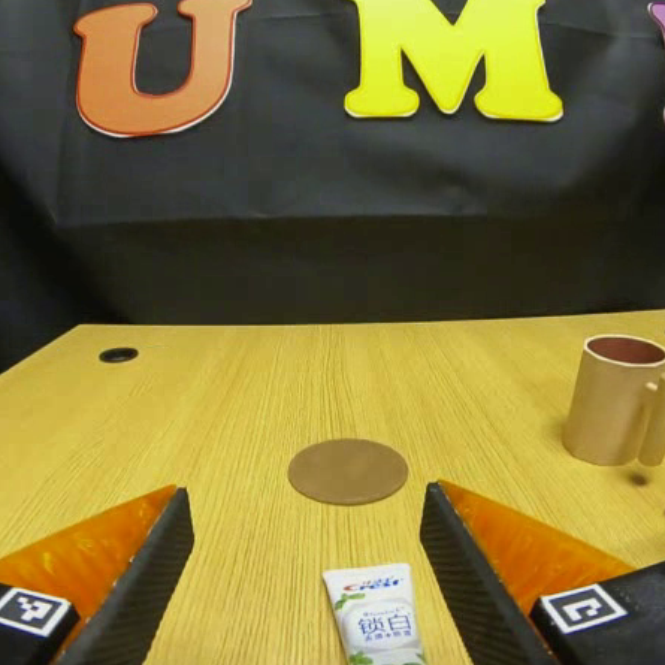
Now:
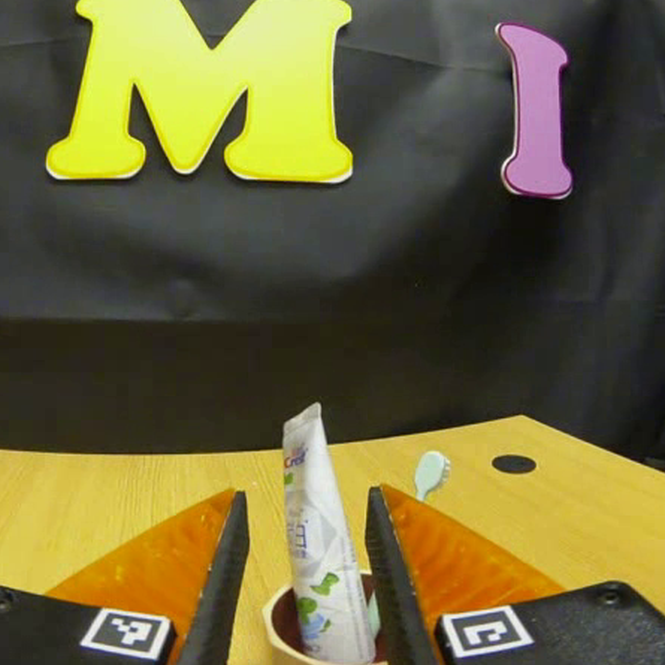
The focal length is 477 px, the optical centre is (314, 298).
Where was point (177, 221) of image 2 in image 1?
[446, 146]
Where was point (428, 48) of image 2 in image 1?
[600, 21]
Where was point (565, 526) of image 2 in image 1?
out of view
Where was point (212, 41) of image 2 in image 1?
[451, 18]
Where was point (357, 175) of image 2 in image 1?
[566, 116]
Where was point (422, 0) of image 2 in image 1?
out of view
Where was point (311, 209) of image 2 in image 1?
[536, 139]
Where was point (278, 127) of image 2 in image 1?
[510, 82]
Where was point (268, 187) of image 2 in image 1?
[506, 123]
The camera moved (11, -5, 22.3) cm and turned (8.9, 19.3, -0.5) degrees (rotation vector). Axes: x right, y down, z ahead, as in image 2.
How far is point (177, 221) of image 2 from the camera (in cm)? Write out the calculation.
In image 1: (446, 146)
Lens distortion: too large to triangulate
Estimated depth ≈ 47.4 cm
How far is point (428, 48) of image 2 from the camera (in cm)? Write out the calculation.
In image 1: (600, 21)
Lens distortion: too large to triangulate
Estimated depth ≈ 55.0 cm
